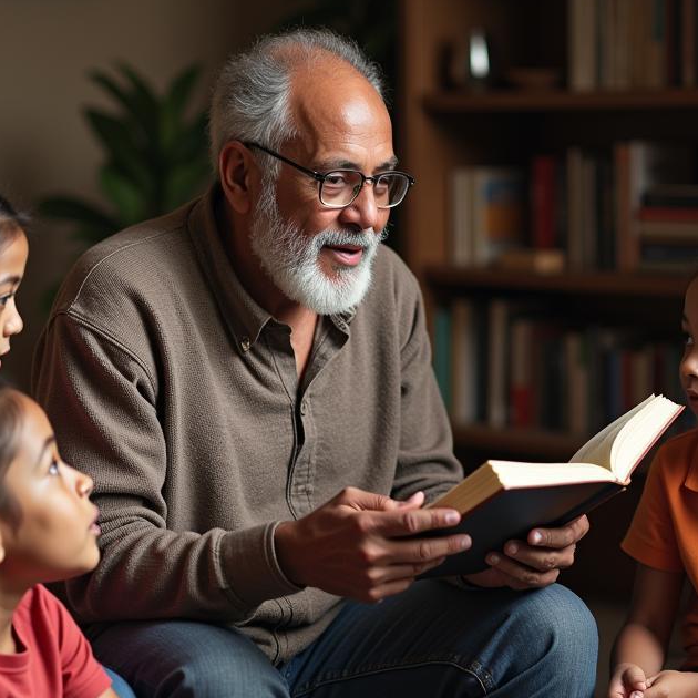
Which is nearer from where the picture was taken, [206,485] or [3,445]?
[3,445]

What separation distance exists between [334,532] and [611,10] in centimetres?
187

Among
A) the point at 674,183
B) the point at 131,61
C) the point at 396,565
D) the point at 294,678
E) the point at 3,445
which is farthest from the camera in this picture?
the point at 131,61

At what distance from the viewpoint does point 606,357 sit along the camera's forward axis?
332cm

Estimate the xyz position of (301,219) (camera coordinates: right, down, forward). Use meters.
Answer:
(-0.06, -0.17, 2.02)

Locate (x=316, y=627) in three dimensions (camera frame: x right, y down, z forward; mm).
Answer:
(-44, 376, 2066)

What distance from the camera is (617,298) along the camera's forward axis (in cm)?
354

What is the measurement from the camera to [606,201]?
333 cm

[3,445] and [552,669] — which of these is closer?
[3,445]

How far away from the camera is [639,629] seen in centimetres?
201

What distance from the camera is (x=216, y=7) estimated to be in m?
4.04

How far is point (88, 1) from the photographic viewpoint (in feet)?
12.5

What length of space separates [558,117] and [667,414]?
75.9 inches

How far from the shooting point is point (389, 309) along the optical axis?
7.38ft

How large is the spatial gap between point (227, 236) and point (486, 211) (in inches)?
55.8

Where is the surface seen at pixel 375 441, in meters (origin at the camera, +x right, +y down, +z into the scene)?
(0.04, 0.13, 2.21)

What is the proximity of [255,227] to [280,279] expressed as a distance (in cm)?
8

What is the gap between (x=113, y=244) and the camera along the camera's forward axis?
6.67 ft

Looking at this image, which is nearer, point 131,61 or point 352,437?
point 352,437

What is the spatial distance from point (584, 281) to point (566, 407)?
0.33m

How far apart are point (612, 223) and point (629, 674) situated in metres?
1.60

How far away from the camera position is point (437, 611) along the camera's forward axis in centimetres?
199

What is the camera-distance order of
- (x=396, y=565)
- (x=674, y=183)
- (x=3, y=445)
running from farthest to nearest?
(x=674, y=183), (x=396, y=565), (x=3, y=445)
